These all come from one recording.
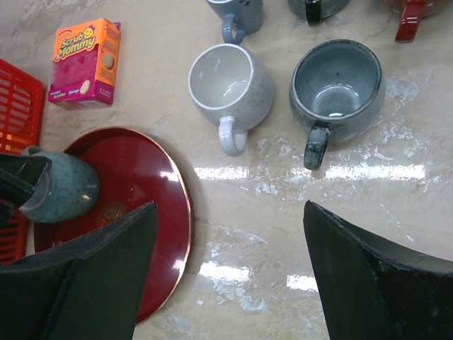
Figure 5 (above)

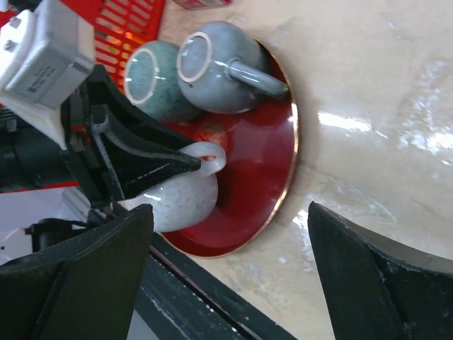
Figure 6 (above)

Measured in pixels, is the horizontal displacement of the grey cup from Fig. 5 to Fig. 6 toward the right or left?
left
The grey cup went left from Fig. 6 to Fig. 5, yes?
no
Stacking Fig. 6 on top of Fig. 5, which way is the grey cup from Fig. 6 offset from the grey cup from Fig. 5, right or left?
left
